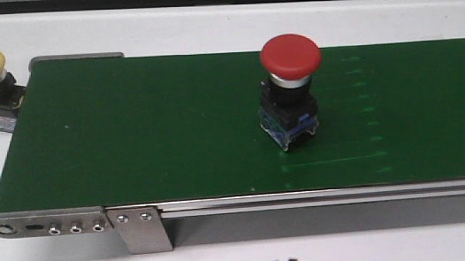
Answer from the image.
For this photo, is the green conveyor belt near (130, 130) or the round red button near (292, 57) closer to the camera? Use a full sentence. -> Of the green conveyor belt near (130, 130) and the round red button near (292, 57), the one in front from the camera's view is the round red button.
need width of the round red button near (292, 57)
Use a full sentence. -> From the image, the width of the round red button near (292, 57) is estimated at 3.5 cm.
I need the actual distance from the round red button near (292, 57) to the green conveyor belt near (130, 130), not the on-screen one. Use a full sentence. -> The direct distance between the round red button near (292, 57) and the green conveyor belt near (130, 130) works out to 14.2 cm.
